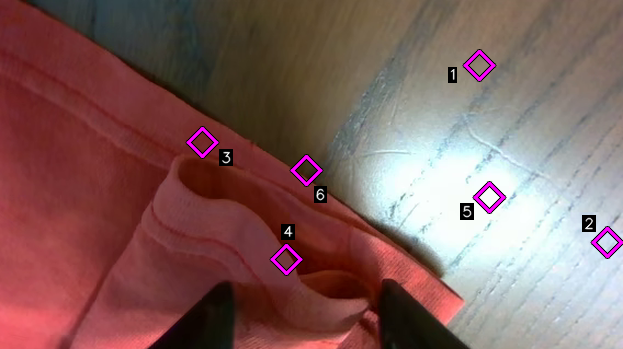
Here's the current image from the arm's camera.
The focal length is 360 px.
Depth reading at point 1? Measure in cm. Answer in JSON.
{"answer_cm": 9}
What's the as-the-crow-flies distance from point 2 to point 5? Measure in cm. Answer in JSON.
{"answer_cm": 4}
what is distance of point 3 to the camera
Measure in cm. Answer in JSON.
{"answer_cm": 9}
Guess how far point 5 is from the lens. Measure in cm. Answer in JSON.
{"answer_cm": 10}
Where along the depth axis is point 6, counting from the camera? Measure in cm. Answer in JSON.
{"answer_cm": 9}
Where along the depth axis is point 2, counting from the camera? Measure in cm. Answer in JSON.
{"answer_cm": 11}
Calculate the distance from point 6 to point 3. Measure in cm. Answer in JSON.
{"answer_cm": 3}
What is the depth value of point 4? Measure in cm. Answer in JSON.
{"answer_cm": 9}
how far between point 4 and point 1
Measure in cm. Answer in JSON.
{"answer_cm": 7}
